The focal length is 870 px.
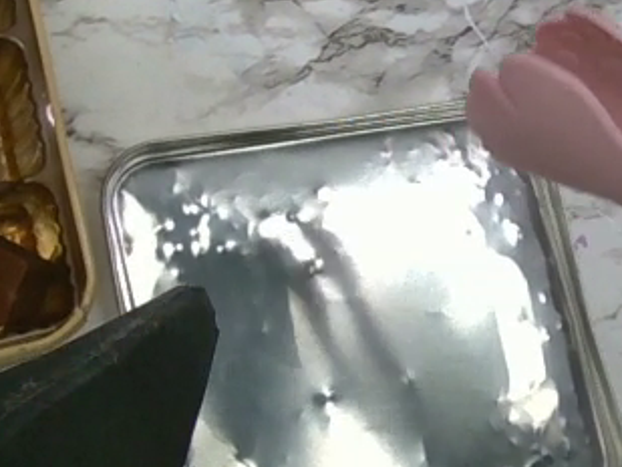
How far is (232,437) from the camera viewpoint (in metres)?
0.326

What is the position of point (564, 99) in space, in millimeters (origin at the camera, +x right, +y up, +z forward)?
(63, 33, 210)

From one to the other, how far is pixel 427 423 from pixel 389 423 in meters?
0.016

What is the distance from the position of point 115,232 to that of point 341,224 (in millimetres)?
82

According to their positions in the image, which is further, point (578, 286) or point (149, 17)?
point (578, 286)

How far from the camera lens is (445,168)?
0.370 metres

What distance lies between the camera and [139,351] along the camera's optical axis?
127mm

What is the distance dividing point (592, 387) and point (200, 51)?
0.215 m

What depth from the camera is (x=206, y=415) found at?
0.325 metres

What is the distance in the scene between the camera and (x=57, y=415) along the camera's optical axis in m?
0.106

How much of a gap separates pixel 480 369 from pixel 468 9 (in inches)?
6.35

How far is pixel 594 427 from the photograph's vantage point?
0.368 metres

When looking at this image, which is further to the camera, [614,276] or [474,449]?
[614,276]

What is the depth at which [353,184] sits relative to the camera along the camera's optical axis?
1.168 ft

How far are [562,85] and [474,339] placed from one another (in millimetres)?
170

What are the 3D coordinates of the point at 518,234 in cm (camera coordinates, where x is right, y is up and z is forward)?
(9.1, -0.1, 37.4)

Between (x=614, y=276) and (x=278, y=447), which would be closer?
(x=278, y=447)

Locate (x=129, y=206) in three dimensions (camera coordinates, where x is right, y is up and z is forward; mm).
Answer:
(-61, 10, 330)

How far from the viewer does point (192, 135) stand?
334 mm

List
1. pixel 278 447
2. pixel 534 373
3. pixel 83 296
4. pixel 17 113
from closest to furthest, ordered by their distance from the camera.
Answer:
1. pixel 83 296
2. pixel 17 113
3. pixel 278 447
4. pixel 534 373

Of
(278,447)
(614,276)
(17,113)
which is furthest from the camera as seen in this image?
(614,276)

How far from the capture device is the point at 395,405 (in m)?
0.345

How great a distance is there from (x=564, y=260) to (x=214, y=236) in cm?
15.3
